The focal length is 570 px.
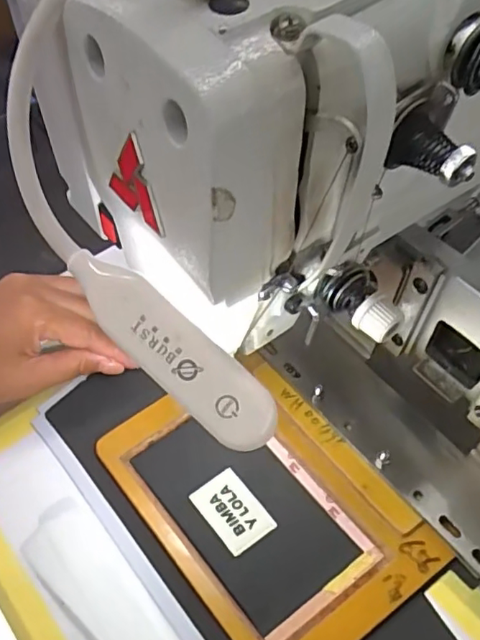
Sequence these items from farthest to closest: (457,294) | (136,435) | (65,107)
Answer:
(136,435) → (457,294) → (65,107)

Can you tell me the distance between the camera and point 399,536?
13.48 inches

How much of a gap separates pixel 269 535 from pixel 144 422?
113 mm

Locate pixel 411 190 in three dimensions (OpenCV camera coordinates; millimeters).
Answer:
(78, -57, 286)

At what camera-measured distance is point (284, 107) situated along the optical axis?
199 mm

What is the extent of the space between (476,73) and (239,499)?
0.832 feet

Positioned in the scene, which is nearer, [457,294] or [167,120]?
[167,120]

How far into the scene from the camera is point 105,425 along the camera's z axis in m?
0.39

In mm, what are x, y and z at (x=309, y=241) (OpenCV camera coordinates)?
(29, -32, 259)

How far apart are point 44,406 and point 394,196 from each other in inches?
10.37

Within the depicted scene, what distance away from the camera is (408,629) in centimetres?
31.2

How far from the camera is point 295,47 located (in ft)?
0.64

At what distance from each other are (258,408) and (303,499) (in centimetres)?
15.9

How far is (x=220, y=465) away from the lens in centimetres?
37.1

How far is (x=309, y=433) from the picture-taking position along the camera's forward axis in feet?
1.25

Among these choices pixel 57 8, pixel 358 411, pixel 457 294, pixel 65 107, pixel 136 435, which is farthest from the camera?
pixel 358 411

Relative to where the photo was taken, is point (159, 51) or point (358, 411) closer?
point (159, 51)

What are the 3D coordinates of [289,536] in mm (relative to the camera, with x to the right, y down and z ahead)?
(31, 136, 346)

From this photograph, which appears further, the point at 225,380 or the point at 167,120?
the point at 225,380

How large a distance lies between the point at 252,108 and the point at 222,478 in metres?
0.24

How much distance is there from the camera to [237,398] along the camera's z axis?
0.23 m

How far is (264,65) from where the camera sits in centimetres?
19.4

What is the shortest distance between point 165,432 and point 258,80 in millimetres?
252
